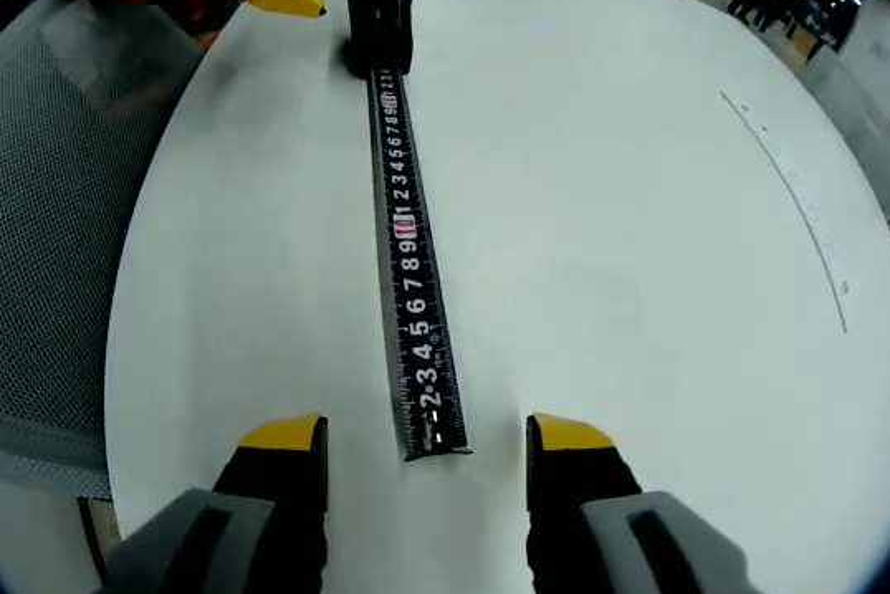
narrower than 3.6 centimeters, the tape measure @ (429,409)? Reply YES or NO.
YES
